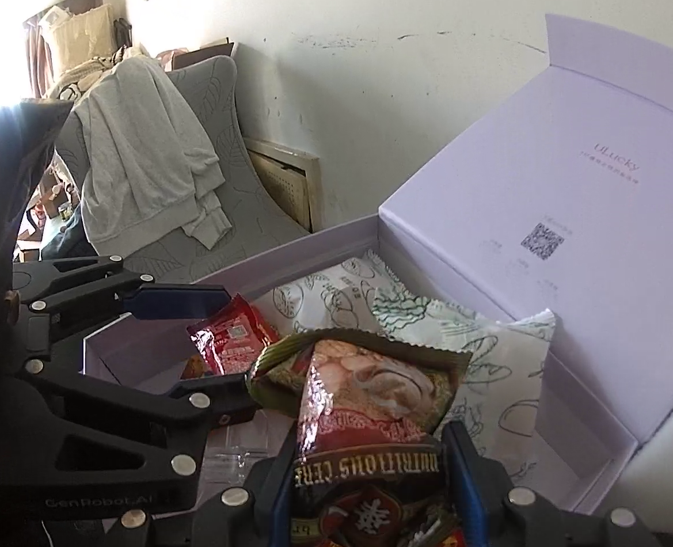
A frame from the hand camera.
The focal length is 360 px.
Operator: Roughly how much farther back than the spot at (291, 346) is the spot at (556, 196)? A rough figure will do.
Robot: 7 centimetres
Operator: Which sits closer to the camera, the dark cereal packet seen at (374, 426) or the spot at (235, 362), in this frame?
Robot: The dark cereal packet seen at (374, 426)
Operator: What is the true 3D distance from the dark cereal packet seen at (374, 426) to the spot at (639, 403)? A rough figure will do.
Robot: 13 centimetres
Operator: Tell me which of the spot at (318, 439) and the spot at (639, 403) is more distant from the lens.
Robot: The spot at (639, 403)
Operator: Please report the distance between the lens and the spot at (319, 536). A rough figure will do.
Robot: 7 centimetres
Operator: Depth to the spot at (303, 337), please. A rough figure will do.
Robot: 12 centimetres
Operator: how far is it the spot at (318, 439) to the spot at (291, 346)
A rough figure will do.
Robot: 4 centimetres
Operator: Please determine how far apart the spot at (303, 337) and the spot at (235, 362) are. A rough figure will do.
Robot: 6 centimetres
